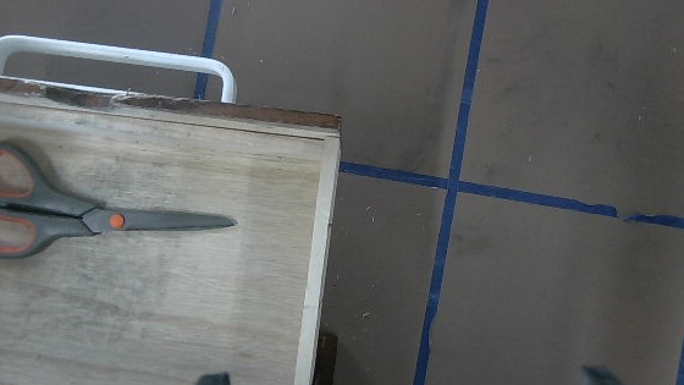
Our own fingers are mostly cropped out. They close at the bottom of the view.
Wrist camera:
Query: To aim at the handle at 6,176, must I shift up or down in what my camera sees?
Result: Up.
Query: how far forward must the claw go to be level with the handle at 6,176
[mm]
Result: Around 243 mm.
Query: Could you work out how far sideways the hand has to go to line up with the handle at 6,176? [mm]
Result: 264 mm left.
